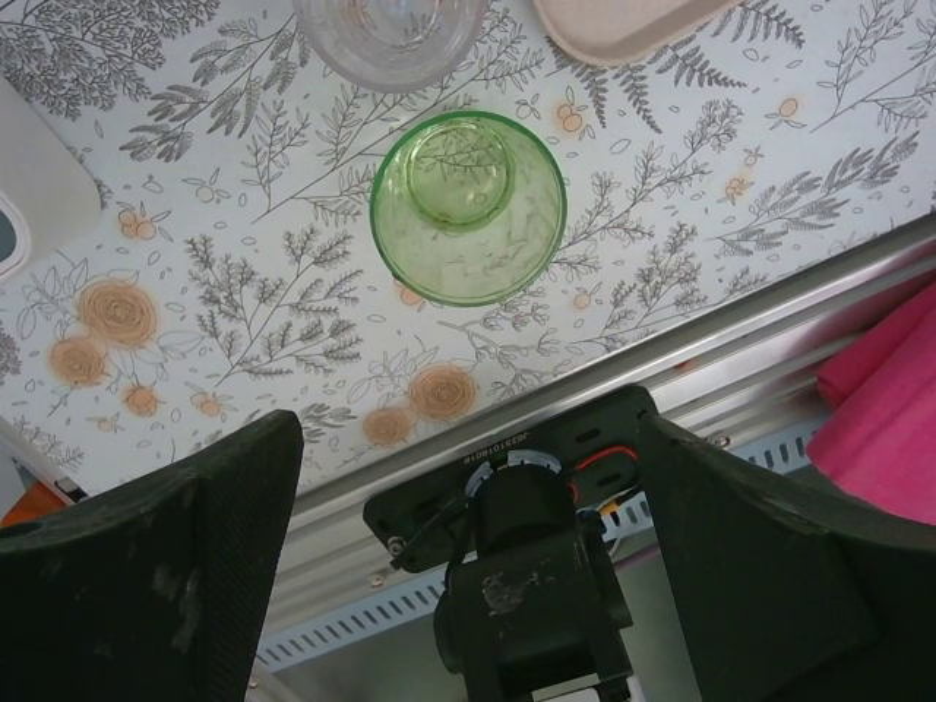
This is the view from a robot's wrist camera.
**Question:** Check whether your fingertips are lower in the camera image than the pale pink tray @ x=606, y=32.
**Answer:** Yes.

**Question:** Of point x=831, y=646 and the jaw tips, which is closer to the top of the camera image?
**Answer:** The jaw tips are closer to the top edge than point x=831, y=646.

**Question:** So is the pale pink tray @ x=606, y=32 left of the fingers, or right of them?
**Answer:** Easy: right.

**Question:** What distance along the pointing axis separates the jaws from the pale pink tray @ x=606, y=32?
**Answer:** 19.0 cm forward.

